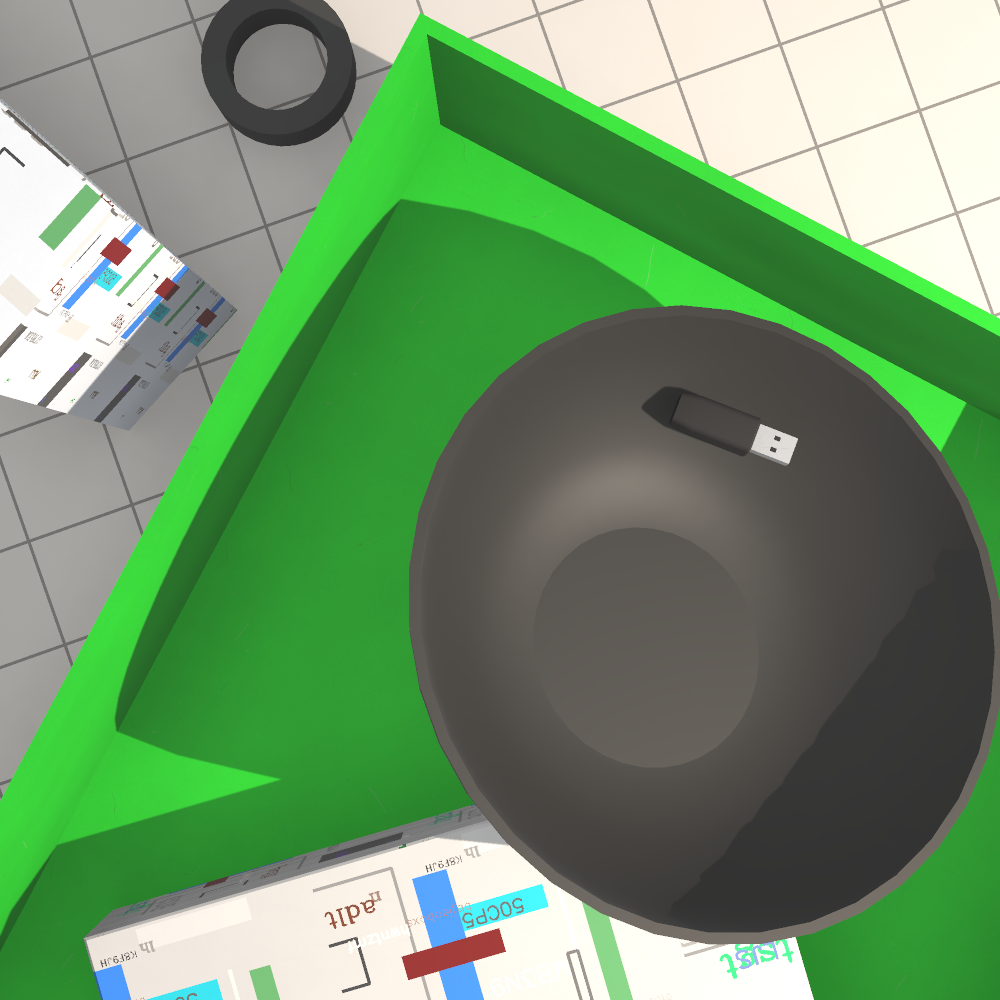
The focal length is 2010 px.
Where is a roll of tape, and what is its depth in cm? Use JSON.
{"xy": [298, 117], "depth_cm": 63.1}
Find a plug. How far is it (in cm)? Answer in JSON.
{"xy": [730, 429], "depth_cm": 58.0}
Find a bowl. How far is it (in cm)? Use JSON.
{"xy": [705, 628], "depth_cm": 60.0}
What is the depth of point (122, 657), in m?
0.574
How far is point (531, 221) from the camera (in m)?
0.646
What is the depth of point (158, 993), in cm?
59.5
